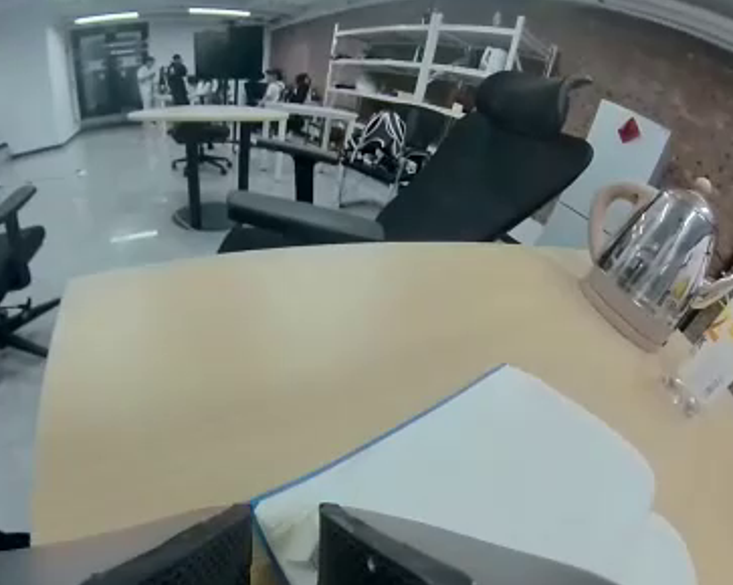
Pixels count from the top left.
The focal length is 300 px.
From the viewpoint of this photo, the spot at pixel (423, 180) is 891 millimeters away.
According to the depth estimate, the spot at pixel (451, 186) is 775 millimeters from the camera.
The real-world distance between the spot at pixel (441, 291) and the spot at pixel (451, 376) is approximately 109 millimeters.
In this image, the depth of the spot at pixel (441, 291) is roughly 299 millimeters.
